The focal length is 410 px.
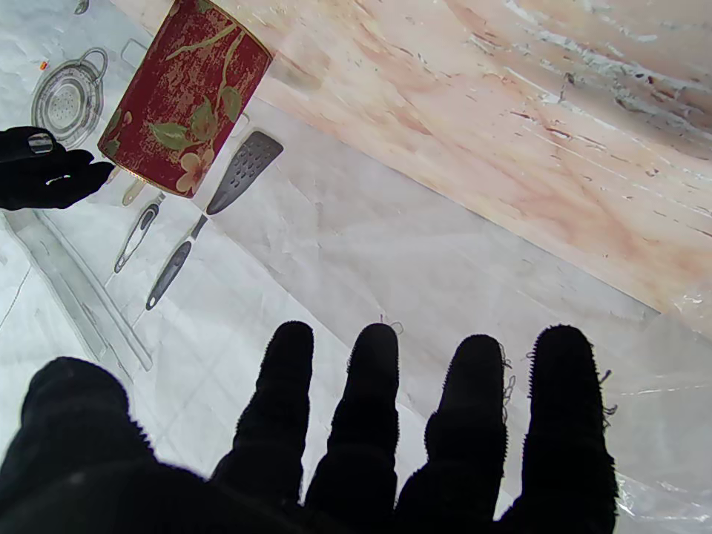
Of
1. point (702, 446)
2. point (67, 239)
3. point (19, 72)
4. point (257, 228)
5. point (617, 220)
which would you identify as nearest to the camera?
point (617, 220)

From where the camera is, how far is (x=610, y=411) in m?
0.420

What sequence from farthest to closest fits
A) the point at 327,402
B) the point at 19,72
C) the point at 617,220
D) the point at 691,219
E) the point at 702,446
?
the point at 19,72, the point at 327,402, the point at 702,446, the point at 617,220, the point at 691,219

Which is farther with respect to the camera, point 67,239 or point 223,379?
point 67,239

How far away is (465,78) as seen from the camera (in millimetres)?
225

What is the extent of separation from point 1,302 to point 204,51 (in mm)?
845

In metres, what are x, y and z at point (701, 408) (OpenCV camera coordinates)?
(0.337, 0.138, 0.394)

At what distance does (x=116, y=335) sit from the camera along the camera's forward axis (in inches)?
27.46

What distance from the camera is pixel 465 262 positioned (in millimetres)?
513

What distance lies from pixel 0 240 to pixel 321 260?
829 mm

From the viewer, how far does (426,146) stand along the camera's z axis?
1.271 ft

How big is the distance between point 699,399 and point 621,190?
0.301 m

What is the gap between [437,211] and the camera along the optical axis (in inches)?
21.25

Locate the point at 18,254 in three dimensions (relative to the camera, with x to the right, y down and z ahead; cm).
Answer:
(-74.1, -2.7, 86.4)

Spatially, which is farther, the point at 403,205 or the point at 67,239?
the point at 67,239

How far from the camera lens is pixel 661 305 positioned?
1.323ft

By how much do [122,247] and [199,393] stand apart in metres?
0.335

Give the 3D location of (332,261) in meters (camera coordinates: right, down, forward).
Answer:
(-0.033, -0.008, 0.568)

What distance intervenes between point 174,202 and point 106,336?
0.268 meters

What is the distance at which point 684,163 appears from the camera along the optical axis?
0.177 meters

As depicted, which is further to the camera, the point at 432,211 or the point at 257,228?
the point at 257,228

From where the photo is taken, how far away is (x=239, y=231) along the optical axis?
0.645m

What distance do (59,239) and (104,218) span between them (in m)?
0.137
